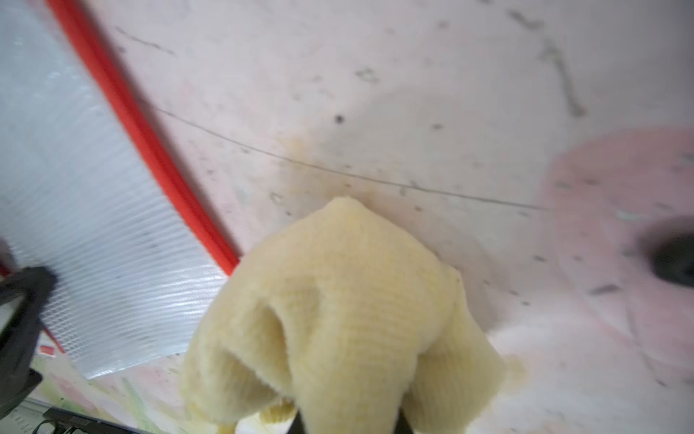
Operator: Estimate the true distance between the spot at column 519, row 114 and the spot at column 224, row 120.
1: 2 in
2: 4 in
Robot: 2
Operator: farther from camera: the spot at column 501, row 89 than the spot at column 114, row 150?
1: No
2: Yes
Robot: 1
Operator: What depth would a depth sensor at the camera report for the spot at column 239, row 194?
1: 4 in
2: 2 in
3: 11 in
4: 7 in
Robot: 1
Operator: What is the direct line distance between the spot at column 114, row 150 and the spot at column 81, row 290?
1: 9 in
2: 5 in
3: 15 in
4: 3 in
Robot: 2
Operator: distance from camera to the spot at column 224, row 120?
1: 15 in
2: 3 in
3: 2 in
4: 7 in
Robot: 2
Operator: Is the spot at column 368, row 111 located more distant from the camera compared to the spot at column 81, row 290?
1: No
2: Yes
Robot: 1
